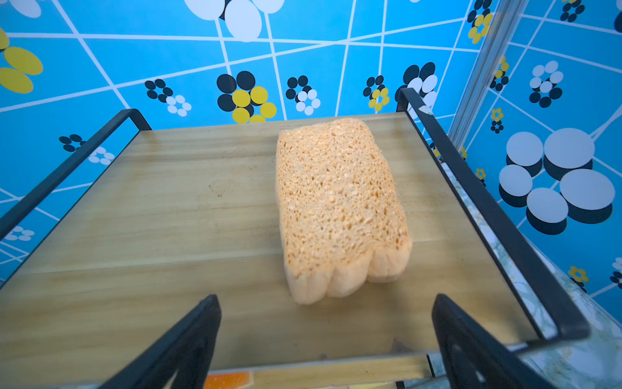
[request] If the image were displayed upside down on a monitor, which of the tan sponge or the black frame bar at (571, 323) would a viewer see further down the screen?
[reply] the tan sponge
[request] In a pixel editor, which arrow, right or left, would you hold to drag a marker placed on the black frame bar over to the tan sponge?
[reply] left
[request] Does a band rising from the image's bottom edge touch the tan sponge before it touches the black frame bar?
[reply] no
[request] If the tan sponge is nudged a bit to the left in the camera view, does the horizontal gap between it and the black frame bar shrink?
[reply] no
